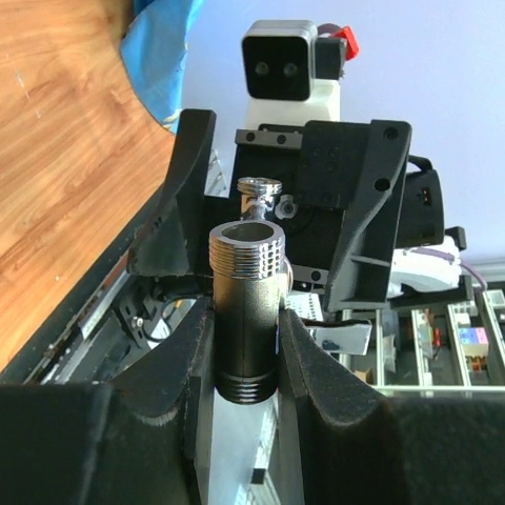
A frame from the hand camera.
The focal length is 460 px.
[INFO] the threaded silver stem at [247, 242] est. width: 1.9 cm.
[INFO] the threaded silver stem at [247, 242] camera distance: 11.5 cm.
